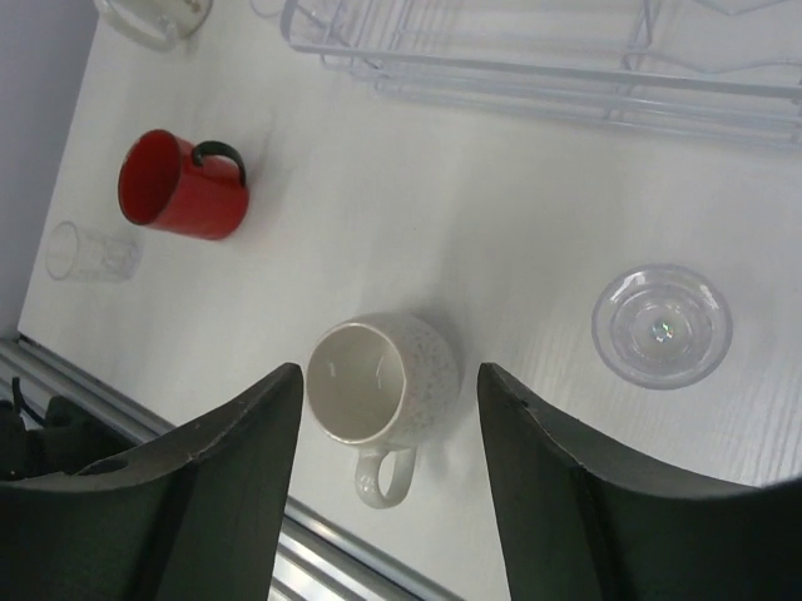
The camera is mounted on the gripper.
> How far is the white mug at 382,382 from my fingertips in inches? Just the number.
9.4
